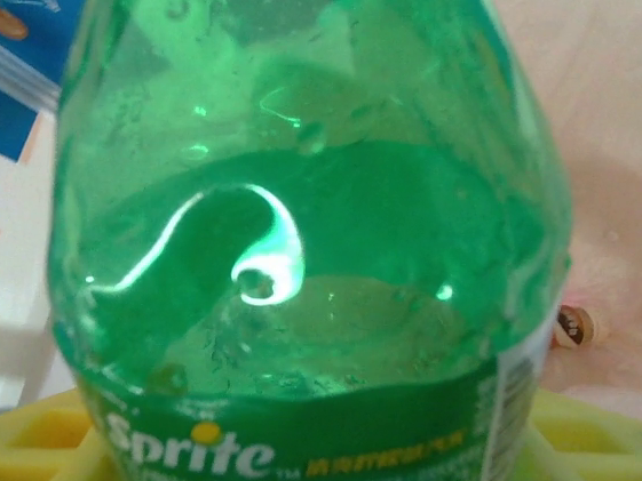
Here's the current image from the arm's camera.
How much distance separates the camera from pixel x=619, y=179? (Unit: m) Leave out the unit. 0.359
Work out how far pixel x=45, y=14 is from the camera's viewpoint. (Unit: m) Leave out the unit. 0.583
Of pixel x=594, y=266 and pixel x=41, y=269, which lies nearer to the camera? pixel x=594, y=266
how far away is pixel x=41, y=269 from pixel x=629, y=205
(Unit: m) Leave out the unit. 0.840
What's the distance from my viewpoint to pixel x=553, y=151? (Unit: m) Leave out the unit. 0.381
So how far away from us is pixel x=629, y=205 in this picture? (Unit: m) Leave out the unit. 0.369
